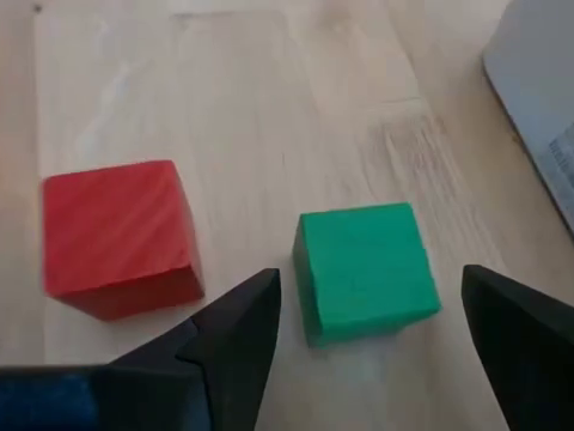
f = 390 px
Prompt: Suppose a fan blew on the red cube seen at (121, 235) from the side that faces away from the centre of the picture. Which way would it get pushed, left or right? Format: JSON
Response: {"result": "right"}

Prompt: To push the red cube seen at (121, 235) away from the green cube seen at (365, 269), should I put my hand on the right or left side of the red cube seen at (121, 235), as seen from the camera? Format: JSON
Response: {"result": "right"}

